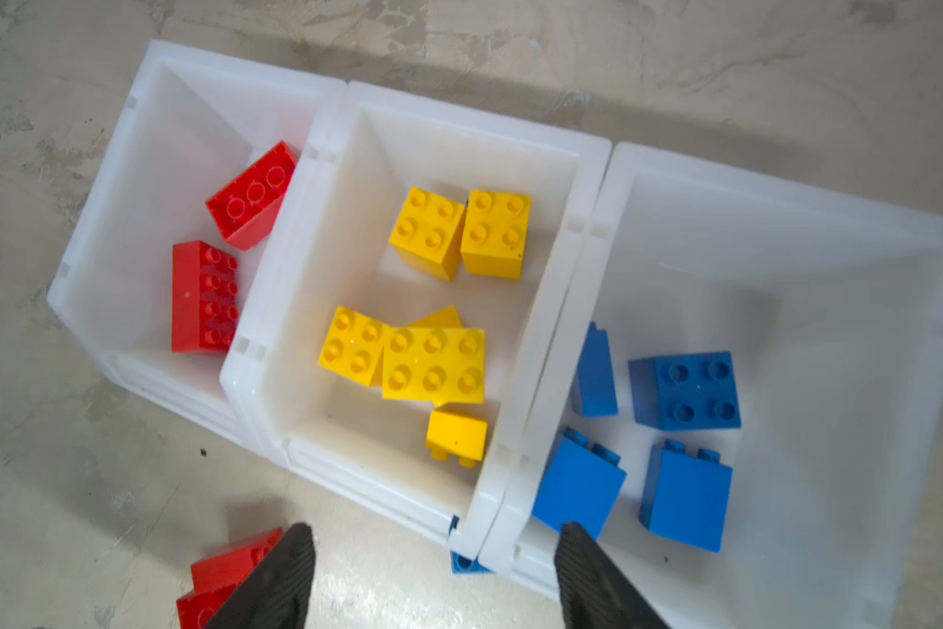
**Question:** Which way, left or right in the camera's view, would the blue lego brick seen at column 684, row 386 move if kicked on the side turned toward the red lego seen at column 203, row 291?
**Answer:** Right.

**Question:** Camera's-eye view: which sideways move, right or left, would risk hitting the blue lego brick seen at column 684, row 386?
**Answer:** Right.

